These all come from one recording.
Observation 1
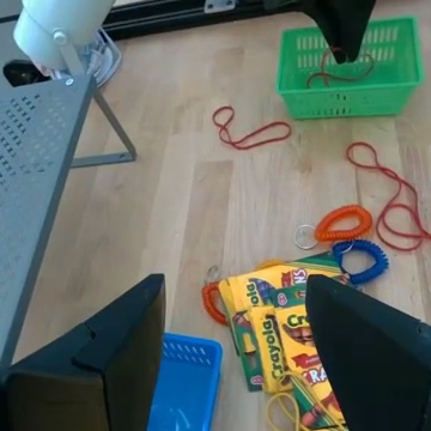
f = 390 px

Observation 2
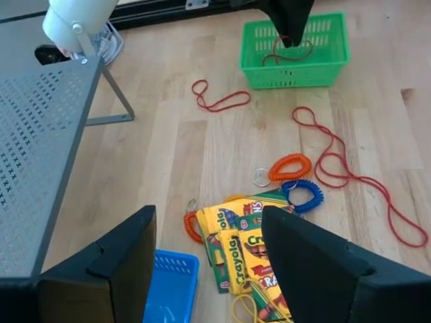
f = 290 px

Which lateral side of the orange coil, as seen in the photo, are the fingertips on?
Left.
